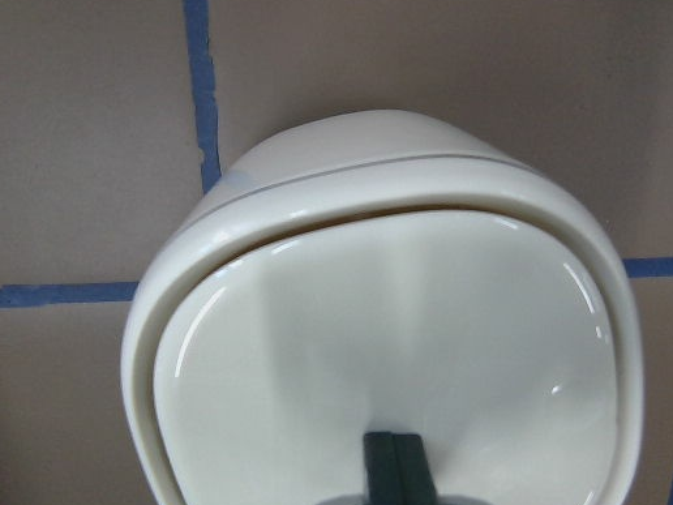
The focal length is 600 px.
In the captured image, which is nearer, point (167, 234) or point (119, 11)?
point (119, 11)

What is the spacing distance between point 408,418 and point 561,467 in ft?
0.144

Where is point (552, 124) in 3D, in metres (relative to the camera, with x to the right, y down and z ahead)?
(0.094, -0.056, 0.259)

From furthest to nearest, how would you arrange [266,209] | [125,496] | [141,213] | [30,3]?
[125,496] → [141,213] → [30,3] → [266,209]

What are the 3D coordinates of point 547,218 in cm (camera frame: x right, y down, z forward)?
(4.8, -0.8, 13.7)

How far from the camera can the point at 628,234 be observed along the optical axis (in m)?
0.278

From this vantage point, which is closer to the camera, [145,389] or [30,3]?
[145,389]

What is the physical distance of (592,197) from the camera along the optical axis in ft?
0.891

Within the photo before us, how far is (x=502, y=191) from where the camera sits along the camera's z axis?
0.134 m

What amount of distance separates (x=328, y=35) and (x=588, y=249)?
0.488ft

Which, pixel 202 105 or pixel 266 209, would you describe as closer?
pixel 266 209

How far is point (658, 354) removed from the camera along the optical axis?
302 mm

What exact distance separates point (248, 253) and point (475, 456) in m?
0.079

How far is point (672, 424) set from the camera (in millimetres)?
319

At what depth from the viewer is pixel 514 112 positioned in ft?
0.842

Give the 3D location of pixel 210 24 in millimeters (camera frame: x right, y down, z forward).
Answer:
(-50, -91, 241)

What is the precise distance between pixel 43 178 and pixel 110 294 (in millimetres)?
59

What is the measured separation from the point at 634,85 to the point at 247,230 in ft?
0.656

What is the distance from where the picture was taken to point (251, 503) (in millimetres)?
161

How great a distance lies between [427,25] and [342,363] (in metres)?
0.158

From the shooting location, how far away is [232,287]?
5.43 inches

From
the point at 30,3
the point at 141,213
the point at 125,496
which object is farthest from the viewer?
the point at 125,496

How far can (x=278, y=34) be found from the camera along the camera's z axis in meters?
0.243
